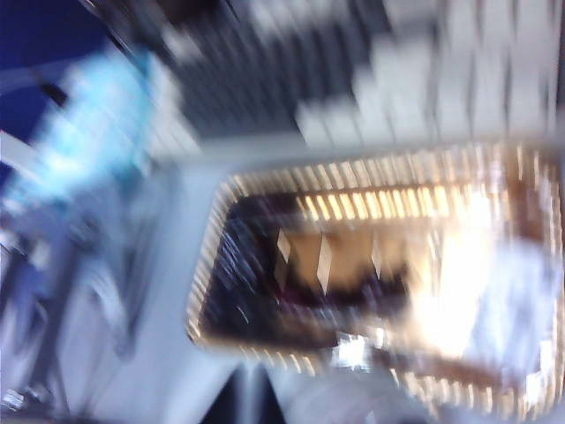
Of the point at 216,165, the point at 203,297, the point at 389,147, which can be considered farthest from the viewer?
the point at 216,165

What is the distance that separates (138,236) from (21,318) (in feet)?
0.532

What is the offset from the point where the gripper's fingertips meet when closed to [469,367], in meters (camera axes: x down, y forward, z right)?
(0.041, 0.107, 0.100)

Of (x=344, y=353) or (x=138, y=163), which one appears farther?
(x=138, y=163)

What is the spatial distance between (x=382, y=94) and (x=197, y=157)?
0.630ft

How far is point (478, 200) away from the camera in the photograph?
24.0 cm

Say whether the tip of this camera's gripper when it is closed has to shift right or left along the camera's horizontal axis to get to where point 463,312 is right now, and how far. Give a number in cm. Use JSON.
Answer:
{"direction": "right", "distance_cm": 10.3}

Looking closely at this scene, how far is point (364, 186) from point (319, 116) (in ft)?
0.223

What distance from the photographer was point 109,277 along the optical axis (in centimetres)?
37.4

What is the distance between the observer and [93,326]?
40.1cm

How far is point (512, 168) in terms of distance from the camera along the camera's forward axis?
0.761 ft

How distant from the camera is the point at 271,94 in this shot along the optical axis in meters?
0.341

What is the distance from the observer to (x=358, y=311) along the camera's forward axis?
249mm

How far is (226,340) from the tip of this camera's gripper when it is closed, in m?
0.201

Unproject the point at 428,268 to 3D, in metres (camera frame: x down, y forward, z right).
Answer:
(0.035, 0.243, 0.085)

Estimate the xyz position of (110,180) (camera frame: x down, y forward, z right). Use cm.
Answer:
(-3.1, 41.1, -18.0)

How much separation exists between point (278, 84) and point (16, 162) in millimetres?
403

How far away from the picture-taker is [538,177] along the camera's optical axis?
0.736 feet

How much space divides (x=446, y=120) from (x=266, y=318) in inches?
6.88

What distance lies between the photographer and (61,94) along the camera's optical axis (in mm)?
594

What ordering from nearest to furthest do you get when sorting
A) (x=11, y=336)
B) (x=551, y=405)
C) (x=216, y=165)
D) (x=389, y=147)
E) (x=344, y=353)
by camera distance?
1. (x=551, y=405)
2. (x=344, y=353)
3. (x=389, y=147)
4. (x=216, y=165)
5. (x=11, y=336)

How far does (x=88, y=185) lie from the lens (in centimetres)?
42.8

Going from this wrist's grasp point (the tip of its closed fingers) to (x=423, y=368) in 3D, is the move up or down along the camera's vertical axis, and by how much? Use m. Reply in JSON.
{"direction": "down", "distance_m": 0.048}

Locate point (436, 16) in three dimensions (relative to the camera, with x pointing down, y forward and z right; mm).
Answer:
(-132, 273, 101)

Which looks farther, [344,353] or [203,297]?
[203,297]

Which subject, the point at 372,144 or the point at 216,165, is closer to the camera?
the point at 372,144

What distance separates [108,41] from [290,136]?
353mm
